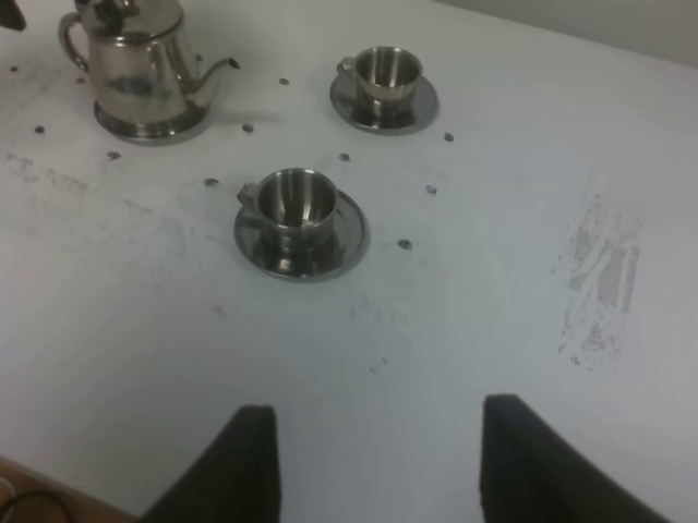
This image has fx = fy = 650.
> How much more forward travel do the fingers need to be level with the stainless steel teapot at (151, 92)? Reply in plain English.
Around 42.2 cm to go.
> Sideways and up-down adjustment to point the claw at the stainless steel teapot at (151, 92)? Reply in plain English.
Just 15.3 cm to the left and 0.3 cm up.
